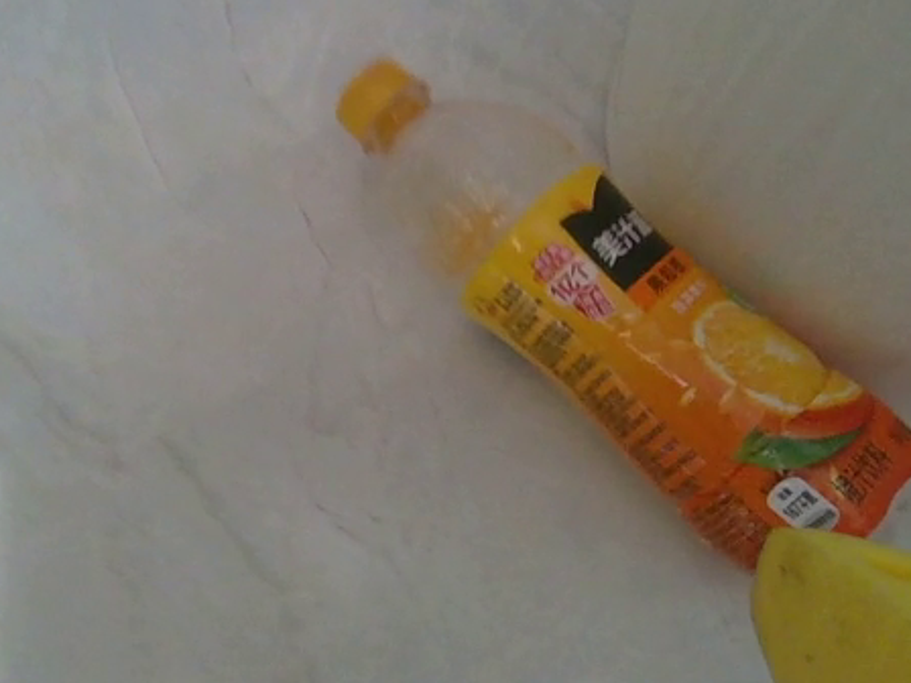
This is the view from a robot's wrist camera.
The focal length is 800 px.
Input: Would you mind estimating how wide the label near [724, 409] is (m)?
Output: 0.054 m
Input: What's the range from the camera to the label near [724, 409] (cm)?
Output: 20.9 cm
